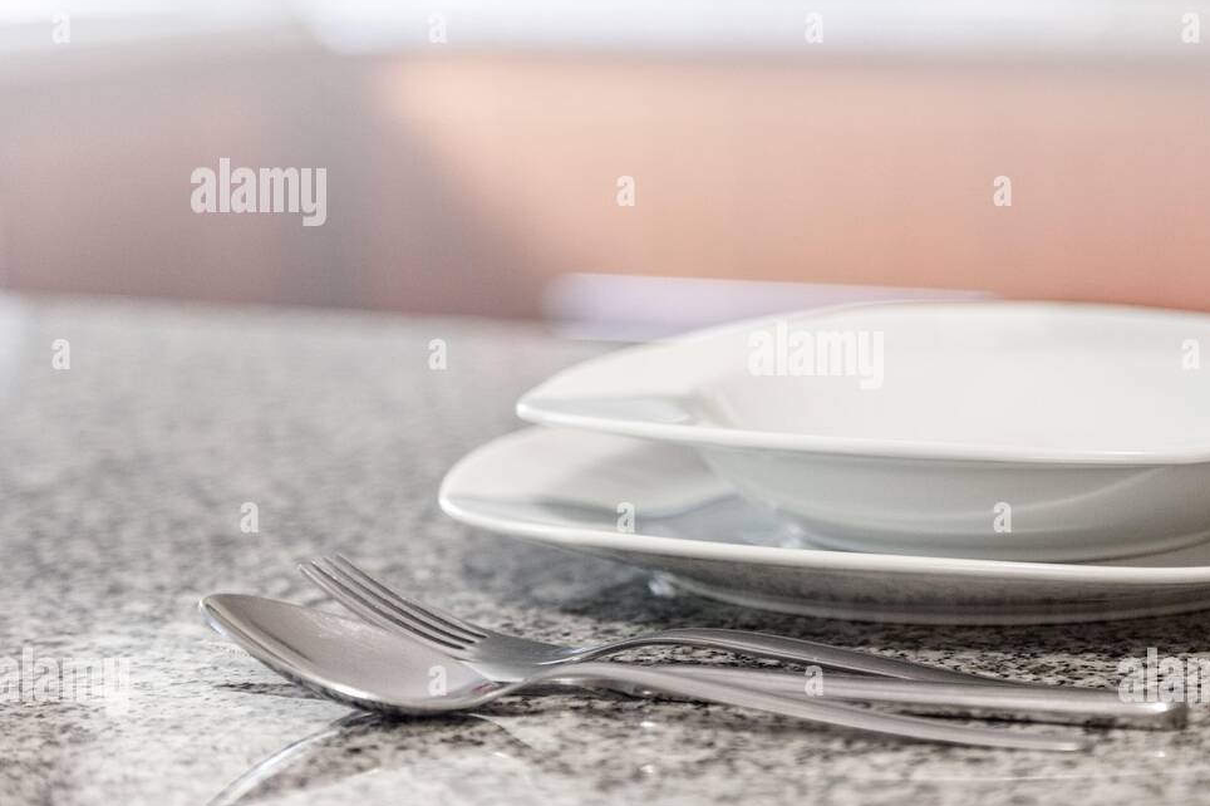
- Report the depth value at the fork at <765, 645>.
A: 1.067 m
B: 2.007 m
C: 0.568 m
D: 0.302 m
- C
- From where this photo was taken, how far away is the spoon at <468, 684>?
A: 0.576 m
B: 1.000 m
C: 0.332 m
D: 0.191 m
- A
